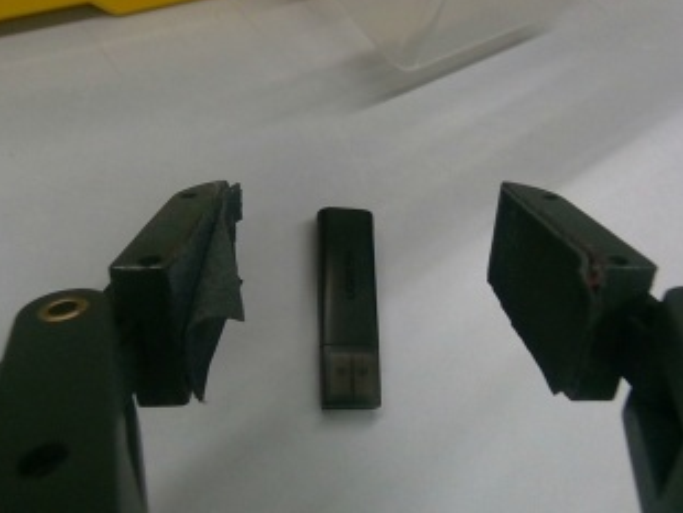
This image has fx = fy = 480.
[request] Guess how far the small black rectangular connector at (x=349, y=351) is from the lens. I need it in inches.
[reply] 5.3 inches
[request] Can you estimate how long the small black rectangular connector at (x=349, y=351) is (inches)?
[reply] 2.4 inches
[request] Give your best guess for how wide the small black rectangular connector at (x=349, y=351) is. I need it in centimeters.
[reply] 1.6 centimeters
